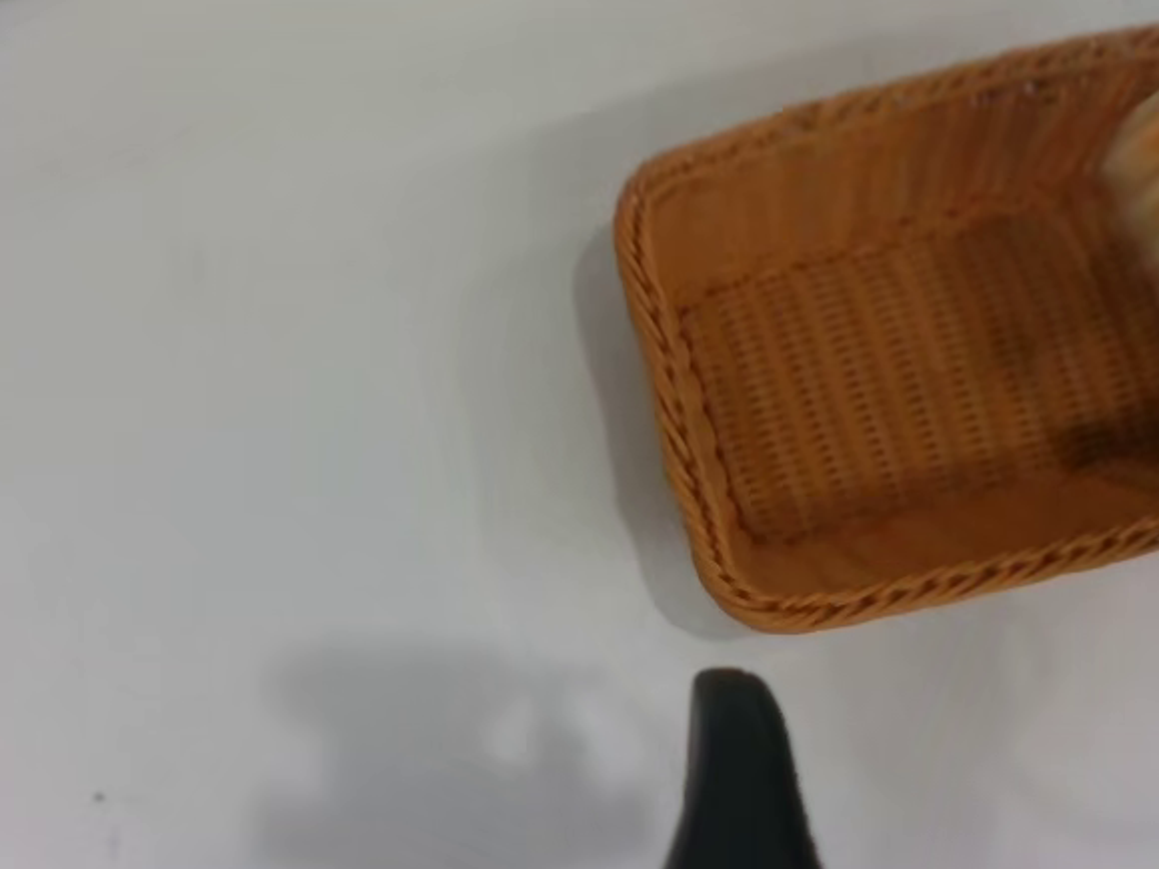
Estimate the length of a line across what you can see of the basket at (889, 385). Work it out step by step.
Actual size ≈ 20.1 cm
Edges: (878, 86), (995, 589)
Size in the image = sqrt((995 - 878)^2 + (589 - 86)^2) = 516 px
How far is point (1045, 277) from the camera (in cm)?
57.2
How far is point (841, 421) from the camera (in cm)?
55.7
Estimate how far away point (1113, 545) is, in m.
0.464
